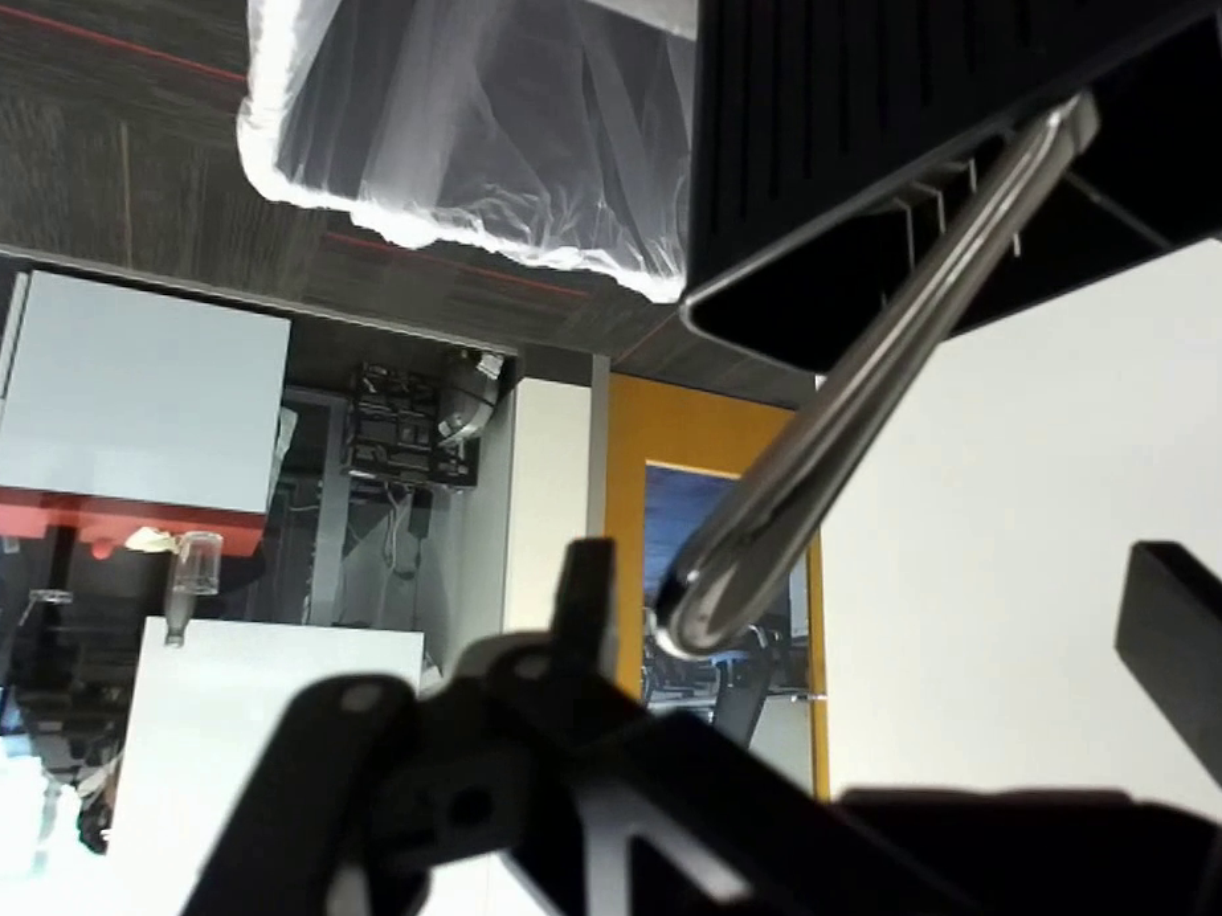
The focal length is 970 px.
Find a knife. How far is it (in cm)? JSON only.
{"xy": [862, 403], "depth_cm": 16.1}
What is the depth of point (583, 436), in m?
2.731
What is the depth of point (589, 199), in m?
0.757
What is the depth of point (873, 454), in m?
0.976
